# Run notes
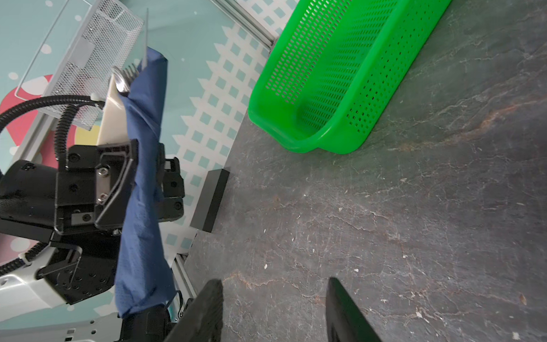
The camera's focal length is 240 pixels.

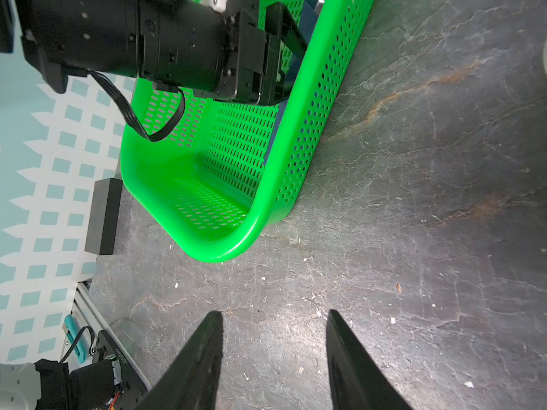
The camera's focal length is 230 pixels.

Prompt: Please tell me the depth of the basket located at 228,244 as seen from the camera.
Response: 17.7 centimetres

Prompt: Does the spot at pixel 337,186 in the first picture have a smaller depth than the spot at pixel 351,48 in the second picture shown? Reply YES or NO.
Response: NO

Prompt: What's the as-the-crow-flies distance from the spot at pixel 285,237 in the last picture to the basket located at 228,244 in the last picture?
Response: 8.9 centimetres

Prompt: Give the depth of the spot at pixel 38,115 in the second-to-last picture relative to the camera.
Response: 51.7 centimetres

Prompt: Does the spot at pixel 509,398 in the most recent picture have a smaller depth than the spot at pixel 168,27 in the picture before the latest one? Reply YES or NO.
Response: YES

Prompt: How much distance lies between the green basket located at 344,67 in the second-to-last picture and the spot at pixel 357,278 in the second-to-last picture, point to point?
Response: 32.5 centimetres

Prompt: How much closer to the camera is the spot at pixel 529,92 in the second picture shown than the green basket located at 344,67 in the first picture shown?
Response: 26.7 centimetres

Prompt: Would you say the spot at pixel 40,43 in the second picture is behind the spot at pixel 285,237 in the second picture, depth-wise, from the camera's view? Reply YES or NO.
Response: NO

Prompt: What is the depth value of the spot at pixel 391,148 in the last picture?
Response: 20.0 centimetres

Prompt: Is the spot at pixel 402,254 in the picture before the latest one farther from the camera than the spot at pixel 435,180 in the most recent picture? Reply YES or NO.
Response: YES

